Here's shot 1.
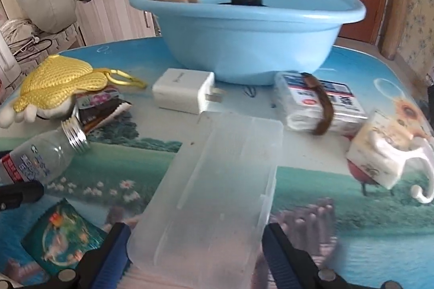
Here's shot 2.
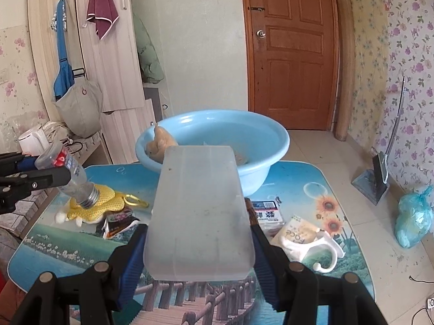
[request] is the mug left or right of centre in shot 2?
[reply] left
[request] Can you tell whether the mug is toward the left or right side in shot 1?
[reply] right
